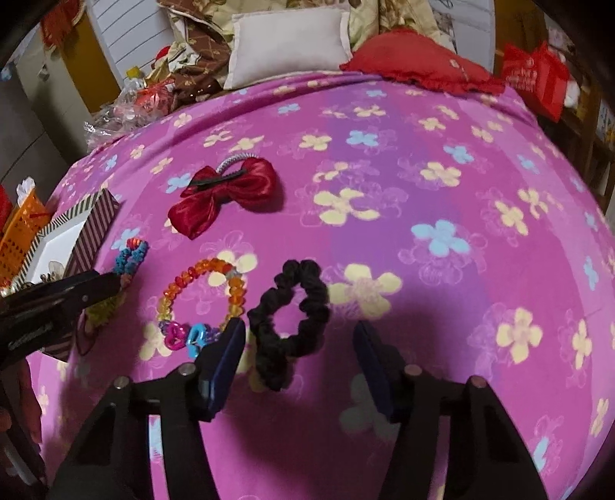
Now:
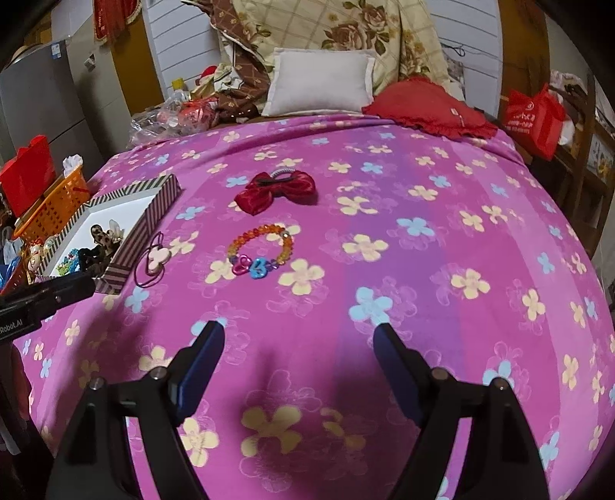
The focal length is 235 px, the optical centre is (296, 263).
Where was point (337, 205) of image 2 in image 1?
[314, 208]
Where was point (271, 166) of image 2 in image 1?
[223, 153]
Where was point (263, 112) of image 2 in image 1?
[226, 85]
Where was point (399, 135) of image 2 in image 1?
[392, 92]
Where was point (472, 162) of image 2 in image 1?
[487, 125]
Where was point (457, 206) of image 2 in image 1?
[489, 193]
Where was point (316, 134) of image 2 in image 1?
[283, 100]
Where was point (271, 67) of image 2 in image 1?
[231, 36]
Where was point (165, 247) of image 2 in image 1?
hidden
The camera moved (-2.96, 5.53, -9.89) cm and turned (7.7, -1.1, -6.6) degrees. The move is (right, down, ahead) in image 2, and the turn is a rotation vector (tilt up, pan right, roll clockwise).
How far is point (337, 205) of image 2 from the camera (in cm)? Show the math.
Match in image 1: (314, 208)
Lens distortion: small
With the camera's turn undone = (314, 208) rotated by (-7.7, 1.1, 6.6) degrees = (322, 243)
Parallax in y = 243 - 205 = 38 px
Pixels from centre = 243 - 263 = -20 px
Depth = (focal length · move down - pixels from centre · move ahead) / parallax = (235 · 5.53 - (-20) · (-9.89)) / 38 = (1299.55 - 197.8) / 38 = 1101.75 / 38 = 29.0 cm
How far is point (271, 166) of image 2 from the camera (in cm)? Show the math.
Match in image 1: (223, 153)
Lens distortion: too large to triangulate
Estimated depth ≈ 37.7 cm
